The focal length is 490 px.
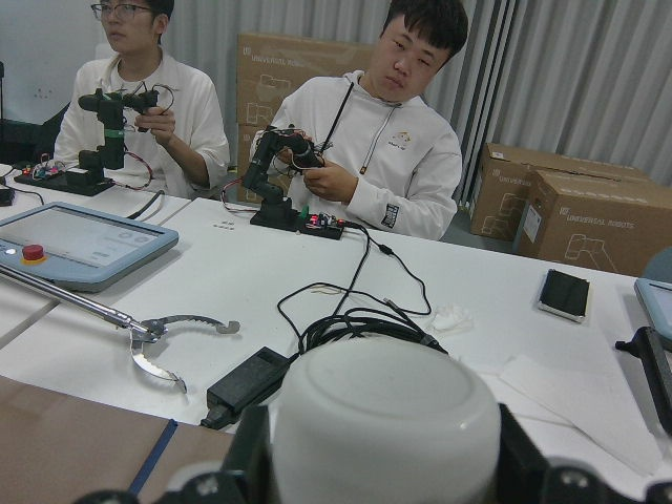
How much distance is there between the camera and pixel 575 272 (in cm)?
102.0

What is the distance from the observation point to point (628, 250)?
2456mm

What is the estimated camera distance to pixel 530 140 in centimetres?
303.4

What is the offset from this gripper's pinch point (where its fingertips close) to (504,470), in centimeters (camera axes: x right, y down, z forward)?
(3.3, 0.1, -3.0)

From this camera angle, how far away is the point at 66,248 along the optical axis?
32.00 inches

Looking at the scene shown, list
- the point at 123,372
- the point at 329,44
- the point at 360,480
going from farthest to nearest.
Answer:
the point at 329,44
the point at 123,372
the point at 360,480

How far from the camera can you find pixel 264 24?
3008 millimetres

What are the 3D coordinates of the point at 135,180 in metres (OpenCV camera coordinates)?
(-0.509, -0.181, 1.230)

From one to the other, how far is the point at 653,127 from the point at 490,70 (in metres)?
1.045

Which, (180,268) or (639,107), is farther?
(639,107)

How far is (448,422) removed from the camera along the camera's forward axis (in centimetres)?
10.7

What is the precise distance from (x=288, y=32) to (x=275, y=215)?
2.345 metres

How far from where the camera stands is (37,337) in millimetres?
661

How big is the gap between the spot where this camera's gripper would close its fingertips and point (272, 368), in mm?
479

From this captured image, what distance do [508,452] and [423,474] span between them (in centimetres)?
3.5

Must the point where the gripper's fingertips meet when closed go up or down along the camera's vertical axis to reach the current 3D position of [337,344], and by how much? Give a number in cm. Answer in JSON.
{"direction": "up", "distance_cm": 3.1}

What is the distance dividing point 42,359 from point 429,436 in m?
0.664

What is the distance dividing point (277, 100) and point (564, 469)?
9.224 ft

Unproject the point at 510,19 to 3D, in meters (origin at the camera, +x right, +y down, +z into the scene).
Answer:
(0.976, -1.317, 2.757)

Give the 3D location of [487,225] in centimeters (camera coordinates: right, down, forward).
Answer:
(89.5, -16.1, 292.6)

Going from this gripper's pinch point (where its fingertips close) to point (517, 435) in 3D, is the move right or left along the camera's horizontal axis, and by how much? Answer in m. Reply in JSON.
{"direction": "right", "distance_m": 0.036}

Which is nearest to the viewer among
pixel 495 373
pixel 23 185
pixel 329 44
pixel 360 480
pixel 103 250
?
pixel 360 480

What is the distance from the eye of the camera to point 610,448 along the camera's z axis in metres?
0.600

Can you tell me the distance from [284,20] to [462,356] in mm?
2797

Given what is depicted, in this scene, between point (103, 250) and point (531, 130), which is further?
point (531, 130)

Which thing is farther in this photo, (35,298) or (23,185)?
(23,185)

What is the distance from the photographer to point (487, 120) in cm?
302.1
